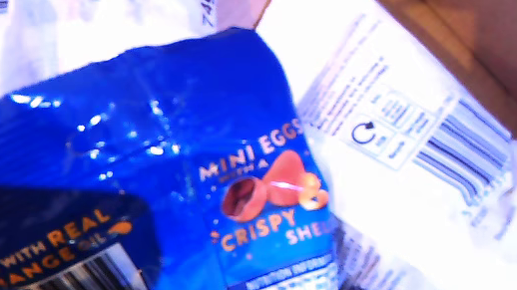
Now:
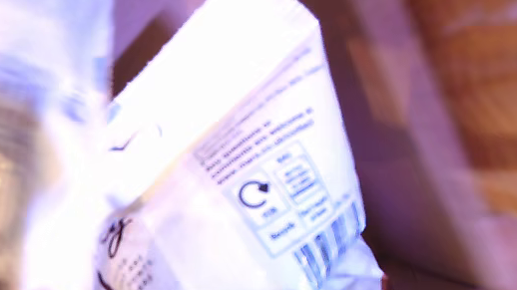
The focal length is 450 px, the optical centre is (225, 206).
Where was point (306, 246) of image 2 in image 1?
moved
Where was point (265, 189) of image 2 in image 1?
moved
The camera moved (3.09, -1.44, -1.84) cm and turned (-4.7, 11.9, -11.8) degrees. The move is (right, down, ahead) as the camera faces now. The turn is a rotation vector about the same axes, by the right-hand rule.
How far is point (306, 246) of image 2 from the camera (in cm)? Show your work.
Same point in image 1: it moved, so can't triangulate
Estimated depth ≈ 9.6 cm
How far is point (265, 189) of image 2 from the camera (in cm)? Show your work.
Same point in image 1: it moved, so can't triangulate
Estimated depth ≈ 9.4 cm
